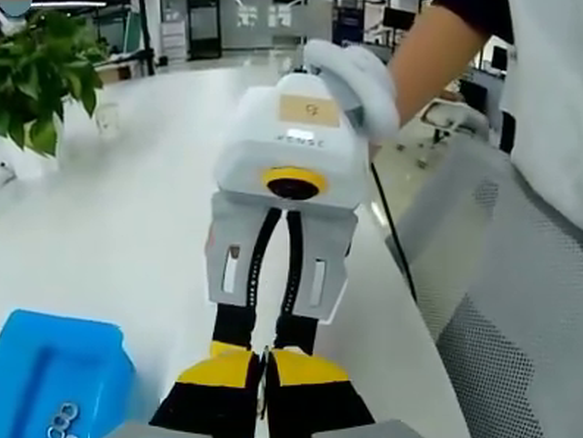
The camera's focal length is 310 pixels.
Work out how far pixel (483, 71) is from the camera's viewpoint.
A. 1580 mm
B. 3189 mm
B
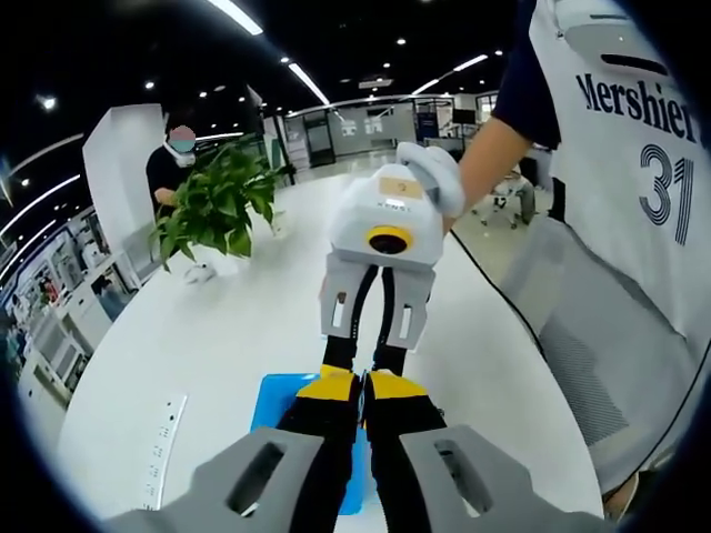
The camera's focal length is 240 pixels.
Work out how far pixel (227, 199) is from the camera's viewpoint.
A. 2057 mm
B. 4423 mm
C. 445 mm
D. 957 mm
C
